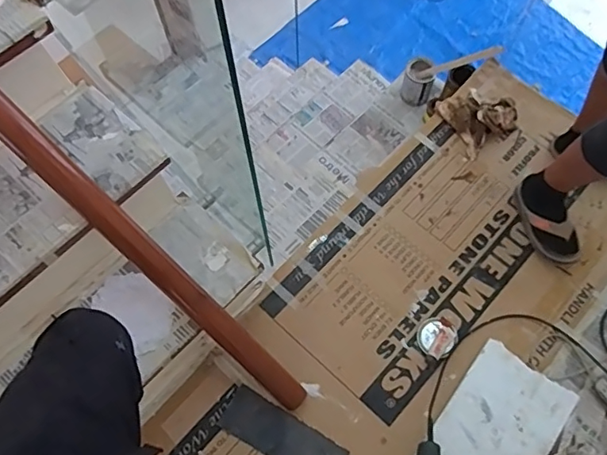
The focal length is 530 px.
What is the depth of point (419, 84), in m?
1.82
